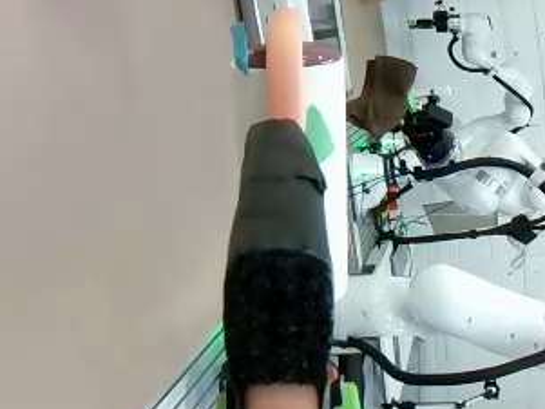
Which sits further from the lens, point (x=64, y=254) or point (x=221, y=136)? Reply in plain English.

Of point (x=221, y=136) and point (x=64, y=254), the more remote from the camera is point (x=221, y=136).

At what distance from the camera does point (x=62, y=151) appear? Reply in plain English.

From the viewpoint of this photo, point (x=62, y=151) is 45.4 cm away.

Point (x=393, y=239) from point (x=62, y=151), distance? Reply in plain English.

Point (x=393, y=239) and point (x=62, y=151) are 261.6 cm apart.

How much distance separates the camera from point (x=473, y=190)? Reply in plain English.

The camera sees point (x=473, y=190) at a depth of 134.1 cm.

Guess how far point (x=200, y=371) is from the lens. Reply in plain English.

The camera sees point (x=200, y=371) at a depth of 63.7 cm.

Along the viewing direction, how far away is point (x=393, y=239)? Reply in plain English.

The estimated depth of point (x=393, y=239) from the camera is 296.4 cm.

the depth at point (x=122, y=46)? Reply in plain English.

Seen from the camera, point (x=122, y=46) lies at a depth of 54.9 cm.

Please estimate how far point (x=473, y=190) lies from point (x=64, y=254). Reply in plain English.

The segment joining point (x=473, y=190) and point (x=64, y=254) has a length of 106.7 cm.

